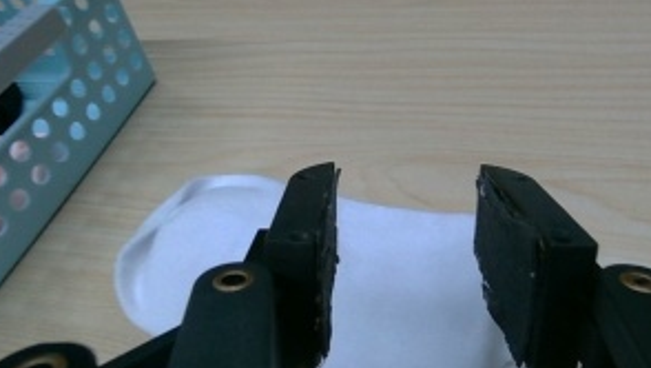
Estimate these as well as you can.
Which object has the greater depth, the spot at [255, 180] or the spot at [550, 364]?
spot at [255, 180]
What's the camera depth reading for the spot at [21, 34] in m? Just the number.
0.203
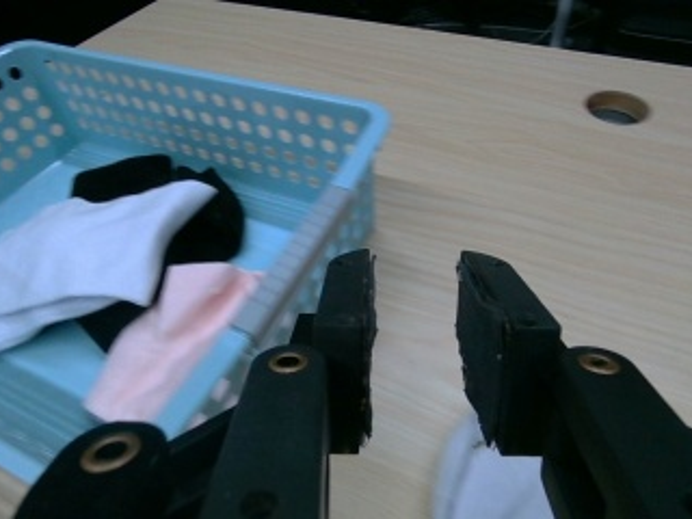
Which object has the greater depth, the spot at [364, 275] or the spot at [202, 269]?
spot at [202, 269]
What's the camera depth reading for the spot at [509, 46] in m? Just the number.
0.440
